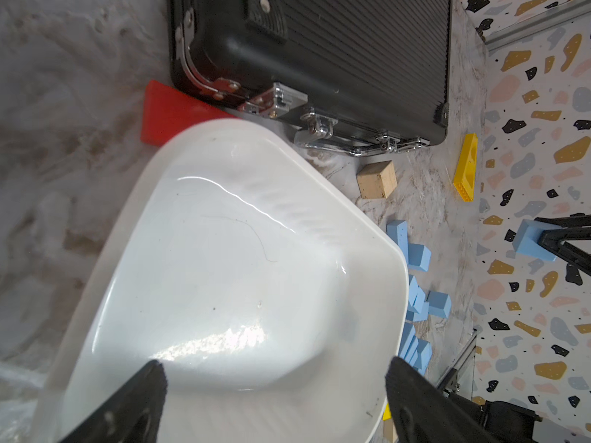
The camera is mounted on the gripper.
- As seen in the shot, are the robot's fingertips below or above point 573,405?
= Above.
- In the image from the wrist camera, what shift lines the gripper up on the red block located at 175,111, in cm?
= 6 to the left, 8 up
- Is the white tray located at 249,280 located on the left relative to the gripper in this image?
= Yep.
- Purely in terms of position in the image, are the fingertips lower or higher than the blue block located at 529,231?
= Lower.
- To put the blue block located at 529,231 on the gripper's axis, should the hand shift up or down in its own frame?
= down
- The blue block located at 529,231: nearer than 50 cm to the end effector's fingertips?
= Yep.
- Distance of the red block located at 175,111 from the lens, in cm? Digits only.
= 14
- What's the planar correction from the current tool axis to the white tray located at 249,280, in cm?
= 2 to the left, 3 down
